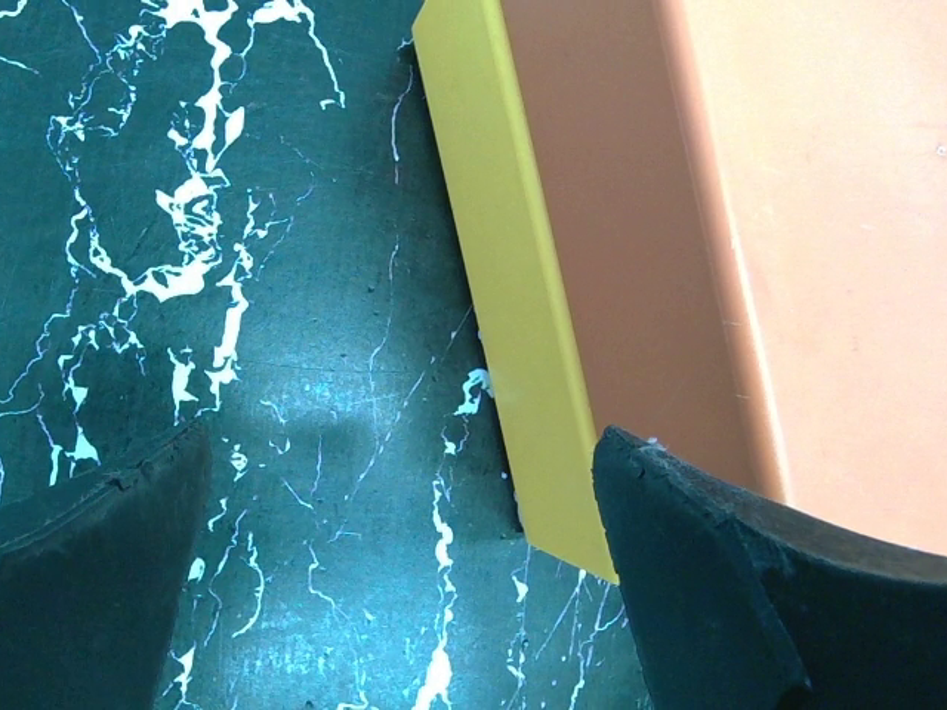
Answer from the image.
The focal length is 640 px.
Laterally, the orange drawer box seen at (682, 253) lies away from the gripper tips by 6.8 cm right.
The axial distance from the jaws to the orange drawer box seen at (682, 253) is 3.6 cm.
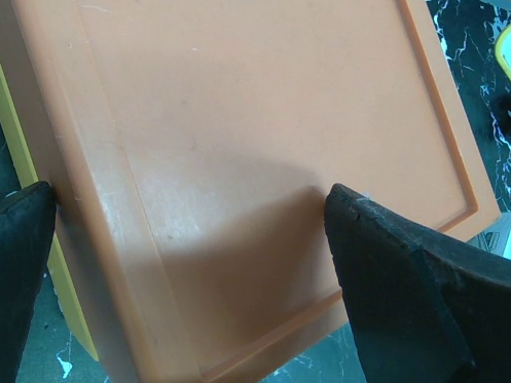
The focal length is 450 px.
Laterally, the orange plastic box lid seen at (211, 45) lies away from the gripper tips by 0.7 cm right.
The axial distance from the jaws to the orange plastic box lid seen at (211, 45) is 3.1 cm.
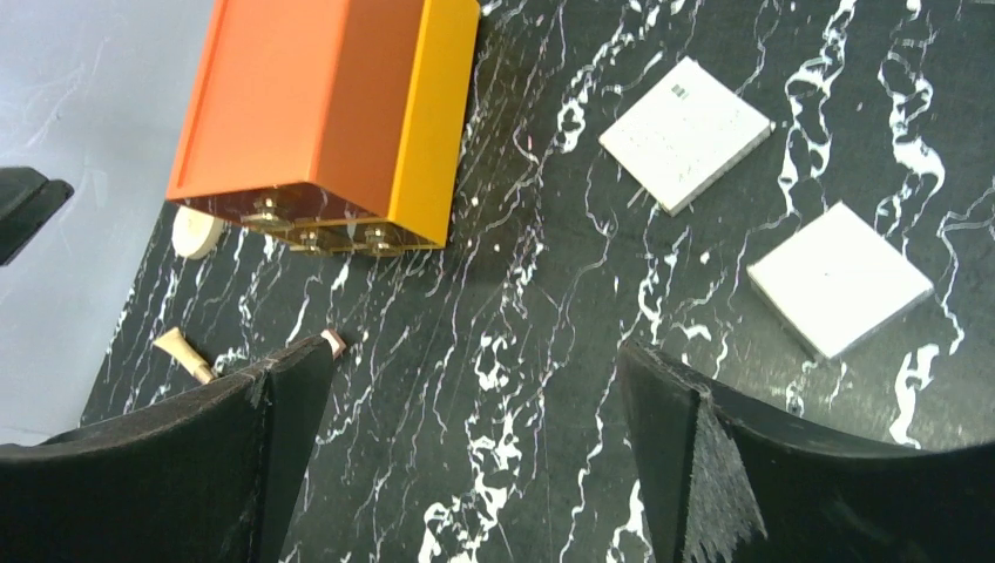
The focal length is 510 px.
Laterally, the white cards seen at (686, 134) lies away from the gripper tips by 13.4 cm right.
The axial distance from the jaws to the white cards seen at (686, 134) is 20.5 cm.
